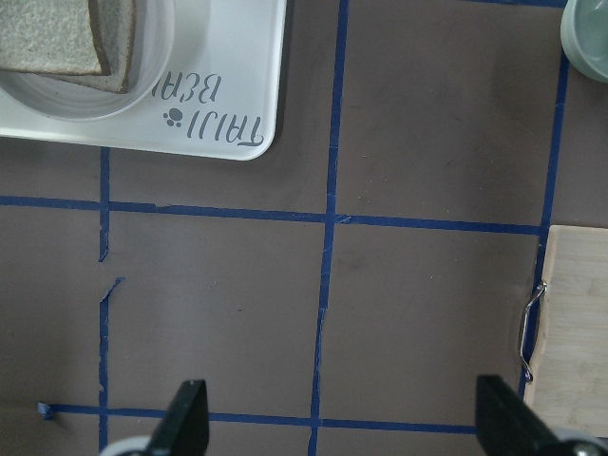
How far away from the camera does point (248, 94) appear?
46.4cm

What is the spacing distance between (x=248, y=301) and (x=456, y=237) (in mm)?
241

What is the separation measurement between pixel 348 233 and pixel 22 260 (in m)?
0.358

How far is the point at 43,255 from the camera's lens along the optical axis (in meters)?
0.481

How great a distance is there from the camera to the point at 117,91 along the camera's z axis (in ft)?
1.464

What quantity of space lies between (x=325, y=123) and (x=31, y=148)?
1.033 feet

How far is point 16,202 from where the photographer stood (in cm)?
47.5

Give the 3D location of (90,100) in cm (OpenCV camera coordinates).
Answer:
(-22.7, -13.5, 46.4)

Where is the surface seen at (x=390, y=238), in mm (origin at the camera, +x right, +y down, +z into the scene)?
(93, 12, 486)

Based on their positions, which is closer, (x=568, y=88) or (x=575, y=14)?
(x=575, y=14)

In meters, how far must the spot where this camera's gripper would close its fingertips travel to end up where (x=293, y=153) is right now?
0.343

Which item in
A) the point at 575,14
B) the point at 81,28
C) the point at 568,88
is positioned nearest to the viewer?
the point at 81,28

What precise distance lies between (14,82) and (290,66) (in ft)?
0.922

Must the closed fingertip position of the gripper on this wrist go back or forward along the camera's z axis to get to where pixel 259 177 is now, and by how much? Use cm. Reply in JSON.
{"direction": "forward", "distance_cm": 31.7}

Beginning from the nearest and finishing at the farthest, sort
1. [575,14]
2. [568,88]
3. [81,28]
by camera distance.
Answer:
[81,28] < [575,14] < [568,88]

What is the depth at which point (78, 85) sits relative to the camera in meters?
0.460

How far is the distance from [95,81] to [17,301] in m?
0.258

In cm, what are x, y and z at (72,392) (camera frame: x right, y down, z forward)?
(-26.7, 18.9, 50.4)

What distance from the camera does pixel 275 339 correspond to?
500 mm

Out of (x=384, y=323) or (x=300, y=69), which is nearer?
(x=300, y=69)

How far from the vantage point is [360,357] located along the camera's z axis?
504 mm

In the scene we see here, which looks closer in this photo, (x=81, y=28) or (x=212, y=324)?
(x=81, y=28)

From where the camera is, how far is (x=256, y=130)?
0.469 m

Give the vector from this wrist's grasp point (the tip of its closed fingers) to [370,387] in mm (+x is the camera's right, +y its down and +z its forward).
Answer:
(63, 125, 348)

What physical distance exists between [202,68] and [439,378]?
43.0cm

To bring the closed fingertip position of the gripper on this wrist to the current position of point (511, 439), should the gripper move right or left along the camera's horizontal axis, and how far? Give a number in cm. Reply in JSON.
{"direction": "right", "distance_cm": 4.4}

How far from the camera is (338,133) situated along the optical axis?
0.471 metres
